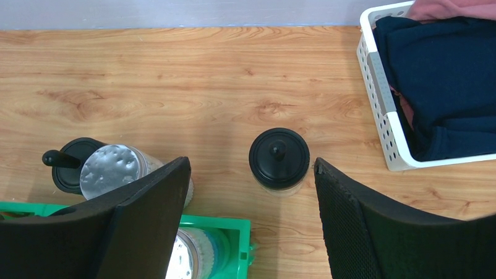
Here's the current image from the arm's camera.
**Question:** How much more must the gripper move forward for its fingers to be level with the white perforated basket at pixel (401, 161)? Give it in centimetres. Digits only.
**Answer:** 8.7

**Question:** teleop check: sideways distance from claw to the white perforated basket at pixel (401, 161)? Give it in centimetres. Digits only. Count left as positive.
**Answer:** -16.9

